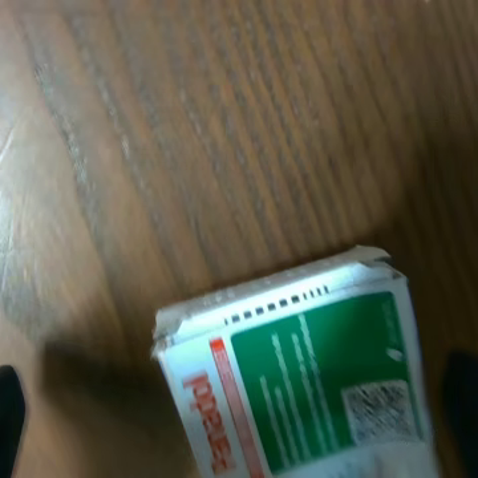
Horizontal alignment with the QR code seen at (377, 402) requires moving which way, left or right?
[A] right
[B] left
A
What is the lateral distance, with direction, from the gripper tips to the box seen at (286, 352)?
1.3 centimeters to the right
